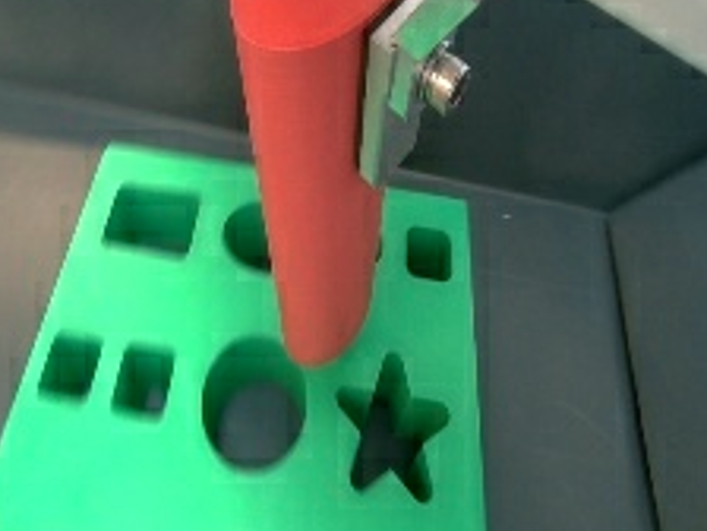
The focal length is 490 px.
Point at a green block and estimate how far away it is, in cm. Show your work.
Location: (108, 472)
Opposite edges: (23, 377), (475, 377)
Span in pixels = 475 − 23 = 452 px
Real span ≈ 22.7 cm
Distance = focal length × real span / span in pixels = 490 × 22.7 / 452 = 24.6 cm
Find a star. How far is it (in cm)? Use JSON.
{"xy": [396, 425], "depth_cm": 27.4}
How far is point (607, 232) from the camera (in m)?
0.351
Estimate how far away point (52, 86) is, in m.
0.395
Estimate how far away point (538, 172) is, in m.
0.353
